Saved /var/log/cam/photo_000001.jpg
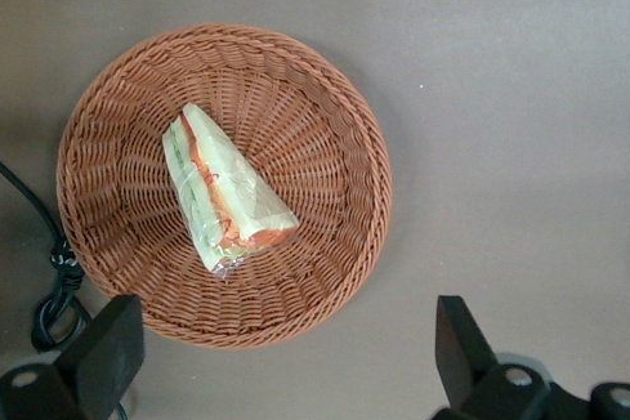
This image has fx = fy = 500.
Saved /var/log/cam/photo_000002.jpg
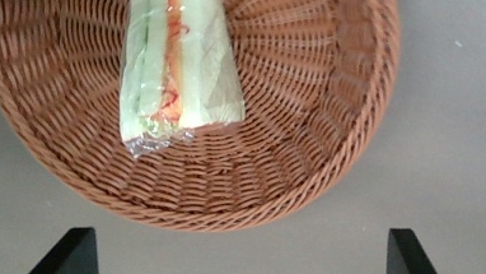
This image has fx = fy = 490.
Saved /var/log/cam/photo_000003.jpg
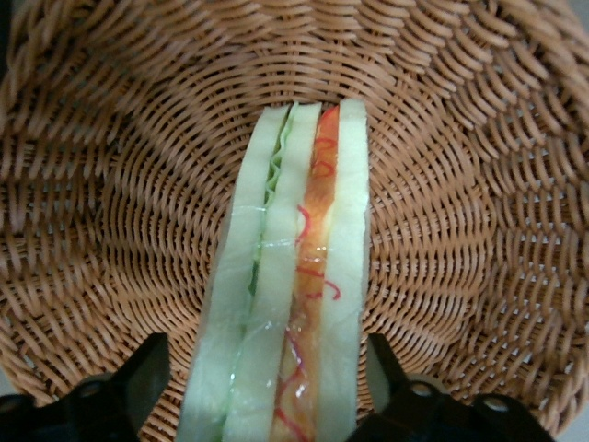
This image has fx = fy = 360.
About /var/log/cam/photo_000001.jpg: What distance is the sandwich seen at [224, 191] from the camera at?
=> ~38.7 centimetres
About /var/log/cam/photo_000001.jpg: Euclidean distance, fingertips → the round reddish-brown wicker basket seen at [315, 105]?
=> ~31.6 centimetres
